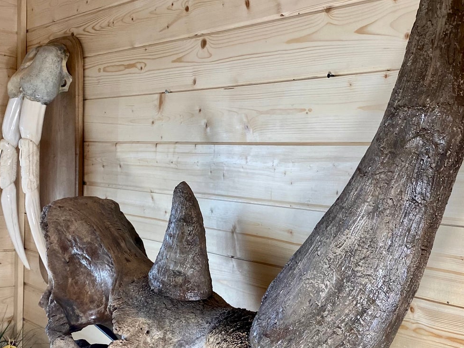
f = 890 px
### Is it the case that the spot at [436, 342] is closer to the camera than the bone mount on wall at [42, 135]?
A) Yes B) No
A

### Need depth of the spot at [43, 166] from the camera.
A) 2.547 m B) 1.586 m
A

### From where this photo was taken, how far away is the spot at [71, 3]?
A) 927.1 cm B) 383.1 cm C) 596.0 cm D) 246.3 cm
D

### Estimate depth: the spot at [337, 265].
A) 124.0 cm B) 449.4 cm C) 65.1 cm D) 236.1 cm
A

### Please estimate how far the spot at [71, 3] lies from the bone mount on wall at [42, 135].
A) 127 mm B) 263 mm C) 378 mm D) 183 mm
C

